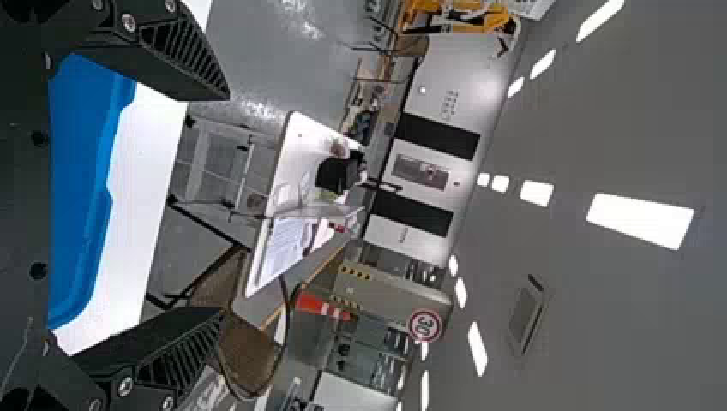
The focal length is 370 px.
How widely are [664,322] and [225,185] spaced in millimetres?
2712

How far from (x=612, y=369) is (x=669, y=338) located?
20.26 inches

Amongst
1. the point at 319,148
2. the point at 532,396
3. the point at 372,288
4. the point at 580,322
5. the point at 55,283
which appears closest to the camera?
the point at 55,283

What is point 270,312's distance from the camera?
4407mm

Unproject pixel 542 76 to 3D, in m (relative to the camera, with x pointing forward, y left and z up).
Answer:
(6.802, -3.296, 2.369)

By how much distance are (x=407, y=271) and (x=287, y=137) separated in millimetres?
9124

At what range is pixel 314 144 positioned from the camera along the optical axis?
1378 millimetres

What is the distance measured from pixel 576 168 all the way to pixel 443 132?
19.169ft

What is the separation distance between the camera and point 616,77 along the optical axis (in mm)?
3791

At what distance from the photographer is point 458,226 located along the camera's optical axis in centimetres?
970.2

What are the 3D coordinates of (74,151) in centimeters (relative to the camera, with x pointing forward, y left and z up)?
(31.3, 24.6, 4.5)

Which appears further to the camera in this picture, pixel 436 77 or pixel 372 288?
pixel 436 77

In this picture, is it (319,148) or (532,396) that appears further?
(532,396)

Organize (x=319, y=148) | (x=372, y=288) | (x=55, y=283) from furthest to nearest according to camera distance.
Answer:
1. (x=372, y=288)
2. (x=319, y=148)
3. (x=55, y=283)

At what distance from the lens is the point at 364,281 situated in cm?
799.1

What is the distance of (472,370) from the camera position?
17.137 feet

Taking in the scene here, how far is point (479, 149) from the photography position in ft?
31.501

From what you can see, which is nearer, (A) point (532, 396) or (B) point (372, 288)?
(A) point (532, 396)

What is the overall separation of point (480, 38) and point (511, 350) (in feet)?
26.339

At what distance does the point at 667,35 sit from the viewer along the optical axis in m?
3.128

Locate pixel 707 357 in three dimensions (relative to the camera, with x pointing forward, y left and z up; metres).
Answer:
(1.811, -1.687, -0.754)

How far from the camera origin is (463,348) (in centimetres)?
599.1

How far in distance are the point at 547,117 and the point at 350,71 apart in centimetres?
336.9
